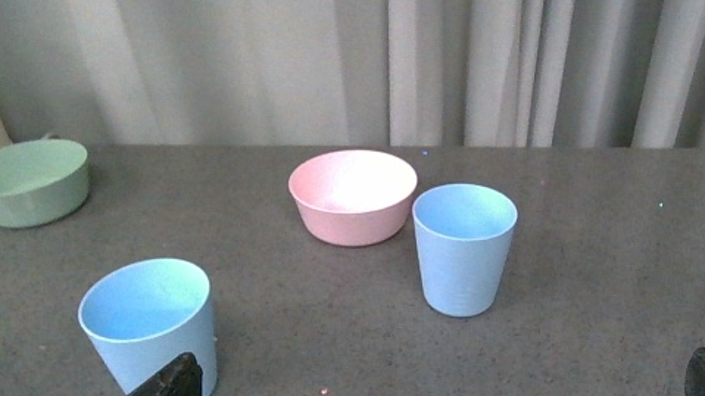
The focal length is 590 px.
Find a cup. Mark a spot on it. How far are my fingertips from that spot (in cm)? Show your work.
Where the fingertips would meet: at (439, 366), depth: about 10.0 cm
Cup: at (462, 221), depth: about 47.6 cm
Ahead = object depth - fingertip depth = 47.6 - 10.0 = 37.6 cm
Right of the fingertips: about 4.8 cm
Down from the fingertips: about -3.3 cm
Straight-line distance = sqrt(ahead^2 + right^2 + down^2) = sqrt(37.6^2 + 4.8^2 + (-3.3)^2) = 38.0 cm
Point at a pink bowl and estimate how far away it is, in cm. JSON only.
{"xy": [352, 195], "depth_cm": 60.5}
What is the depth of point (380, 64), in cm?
66.8
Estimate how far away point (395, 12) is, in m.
0.615
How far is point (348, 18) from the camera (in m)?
0.633
